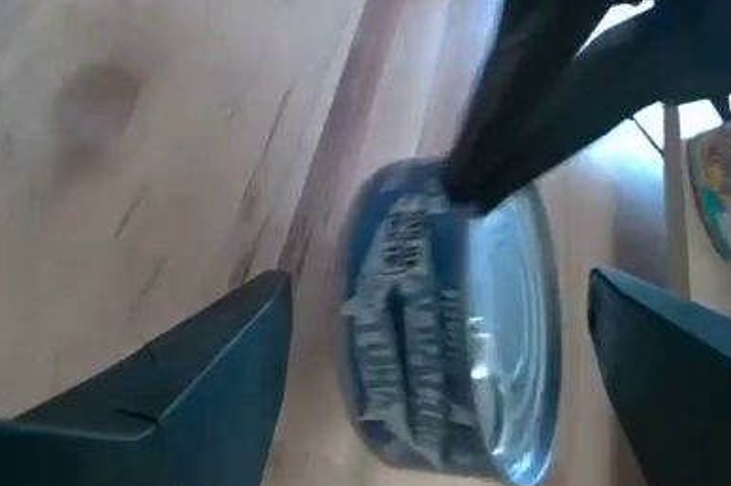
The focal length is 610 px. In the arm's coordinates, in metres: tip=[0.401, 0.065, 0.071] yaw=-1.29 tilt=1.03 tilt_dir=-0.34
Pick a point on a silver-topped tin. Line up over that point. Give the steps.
Silver-topped tin: pixel (451, 341)
Going straight down, the gripper lands at: (213, 346)
Offset right in the picture ~ 0.015 m
Offset up in the picture ~ -0.004 m
Picture right, in the arm's axes = (cos(yaw), sin(yaw)) = (cos(-1.29), sin(-1.29)) = (0.277, -0.961)
Picture up, in the arm's axes = (-sin(yaw), cos(yaw)) = (0.961, 0.277)
Move = offset right * picture right + offset up * picture up = 0.015 * (0.277, -0.961) + (-0.004) * (0.961, 0.277) = (0.000, -0.016) m
New position = tip + move = (0.401, 0.065) + (0.000, -0.016) = (0.401, 0.049) m
Length of the move = sqrt(0.000**2 + (-0.016)**2) = 0.016 m
Lined up before moving (within 0.02 m)? 0.016 < 0.02, so yes
